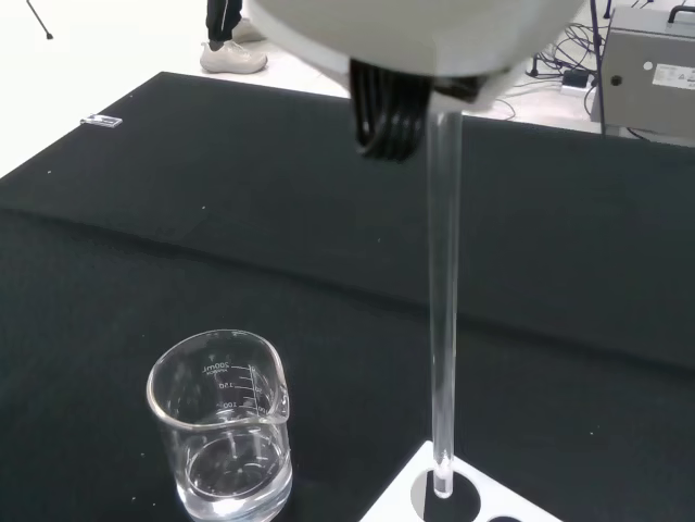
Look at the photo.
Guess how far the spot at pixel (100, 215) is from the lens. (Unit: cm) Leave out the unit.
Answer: 63.0
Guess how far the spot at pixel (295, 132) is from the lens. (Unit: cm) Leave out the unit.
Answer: 75.8
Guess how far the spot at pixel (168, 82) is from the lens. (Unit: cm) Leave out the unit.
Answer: 87.0
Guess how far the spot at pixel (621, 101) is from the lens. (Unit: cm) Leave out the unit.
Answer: 211.6
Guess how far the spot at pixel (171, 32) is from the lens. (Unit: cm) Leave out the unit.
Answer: 303.6
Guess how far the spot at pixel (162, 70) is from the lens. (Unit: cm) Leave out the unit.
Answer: 270.9
